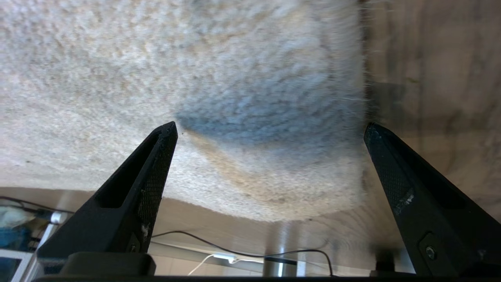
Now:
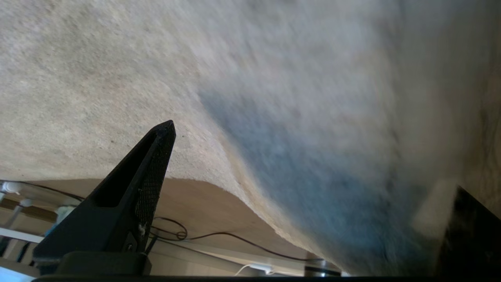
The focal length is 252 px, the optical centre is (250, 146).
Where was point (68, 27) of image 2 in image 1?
out of view
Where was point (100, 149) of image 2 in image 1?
[17, 168]
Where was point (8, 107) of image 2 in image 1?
out of view
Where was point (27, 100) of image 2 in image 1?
out of view
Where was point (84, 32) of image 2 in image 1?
out of view
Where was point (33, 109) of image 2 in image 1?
out of view
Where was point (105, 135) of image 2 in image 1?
[17, 157]
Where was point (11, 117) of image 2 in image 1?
out of view
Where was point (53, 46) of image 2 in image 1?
out of view
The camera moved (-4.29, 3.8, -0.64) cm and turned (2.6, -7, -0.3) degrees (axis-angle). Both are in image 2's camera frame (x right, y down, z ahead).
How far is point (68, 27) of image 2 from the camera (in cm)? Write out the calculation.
Match in image 1: out of view, so can't triangulate
Estimated depth ≈ 16.2 cm
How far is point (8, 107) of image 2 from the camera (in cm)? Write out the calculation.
Match in image 1: out of view, so can't triangulate
Estimated depth ≈ 28.9 cm
